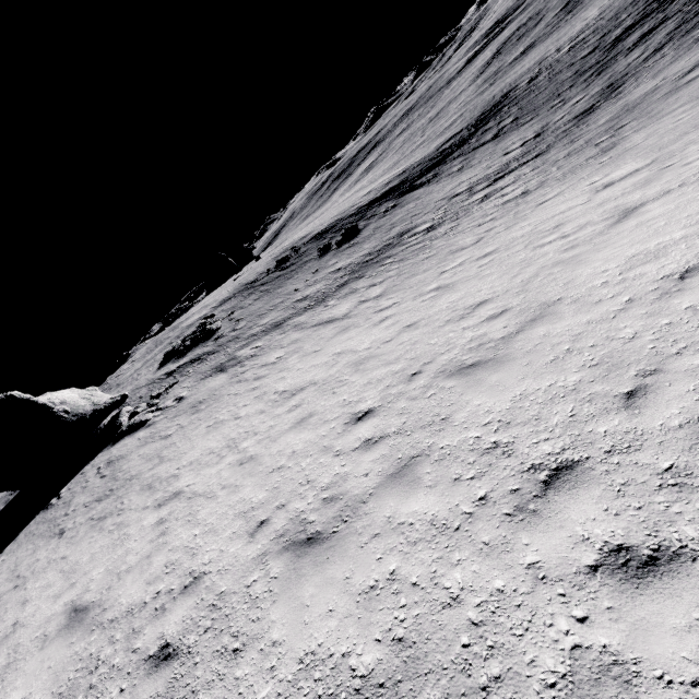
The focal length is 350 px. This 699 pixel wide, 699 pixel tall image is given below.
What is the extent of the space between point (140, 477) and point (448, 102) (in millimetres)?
67571

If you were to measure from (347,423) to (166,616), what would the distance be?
4374mm

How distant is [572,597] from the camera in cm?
284

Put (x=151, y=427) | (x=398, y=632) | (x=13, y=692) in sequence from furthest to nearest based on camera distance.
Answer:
(x=151, y=427), (x=13, y=692), (x=398, y=632)

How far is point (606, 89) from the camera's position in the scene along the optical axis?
66.3ft

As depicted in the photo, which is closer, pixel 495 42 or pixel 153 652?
pixel 153 652

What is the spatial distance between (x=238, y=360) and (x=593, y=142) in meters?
19.8

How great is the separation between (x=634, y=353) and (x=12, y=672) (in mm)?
11920

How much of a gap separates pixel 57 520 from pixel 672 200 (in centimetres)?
2043

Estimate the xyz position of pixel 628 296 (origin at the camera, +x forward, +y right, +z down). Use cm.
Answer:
(578, 461, -88)

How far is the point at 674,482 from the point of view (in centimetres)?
311

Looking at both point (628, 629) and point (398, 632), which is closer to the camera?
point (628, 629)

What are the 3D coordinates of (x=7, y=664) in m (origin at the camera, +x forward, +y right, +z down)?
(6.88, -6.74, 6.21)

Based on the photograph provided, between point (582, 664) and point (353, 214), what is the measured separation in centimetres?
3808

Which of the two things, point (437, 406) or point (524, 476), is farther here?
point (437, 406)

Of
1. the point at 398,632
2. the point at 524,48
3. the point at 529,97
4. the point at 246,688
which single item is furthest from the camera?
the point at 524,48

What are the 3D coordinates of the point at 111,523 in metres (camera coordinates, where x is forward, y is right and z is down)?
(9.91, -6.74, 4.94)

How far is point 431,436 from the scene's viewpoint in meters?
5.68

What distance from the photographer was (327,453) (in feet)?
22.9

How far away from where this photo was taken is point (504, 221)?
48.8ft

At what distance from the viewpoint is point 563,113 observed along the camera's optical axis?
73.1 feet

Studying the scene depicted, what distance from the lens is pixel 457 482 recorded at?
4559 millimetres

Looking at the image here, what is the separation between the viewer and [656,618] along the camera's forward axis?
2469 mm
